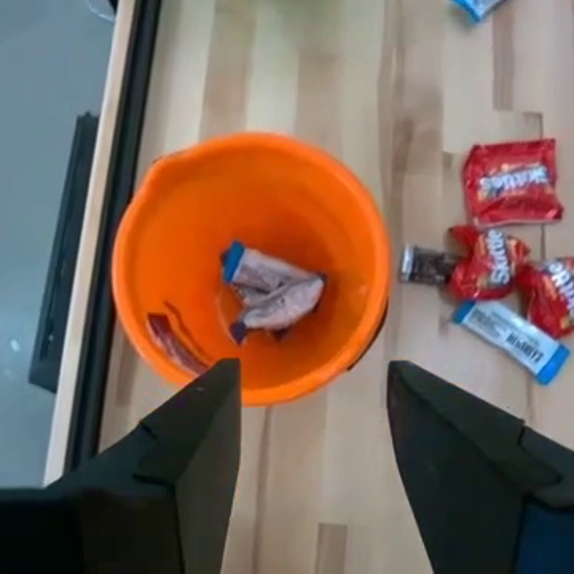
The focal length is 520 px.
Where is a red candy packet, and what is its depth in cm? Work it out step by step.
Location: (511, 174)
Edge pixels: (464, 189), (556, 179)
Size in the image = √((556 − 464)² + (189 − 179)²) = 93 px
Physical size ≈ 7.8 cm
Depth = focal length × physical size / size in the image = 520 × 7.8 / 93 = 43.6 cm
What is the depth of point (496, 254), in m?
0.41
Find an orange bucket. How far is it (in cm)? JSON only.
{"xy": [255, 190], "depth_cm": 36.0}
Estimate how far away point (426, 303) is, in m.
0.43
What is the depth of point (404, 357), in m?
0.42
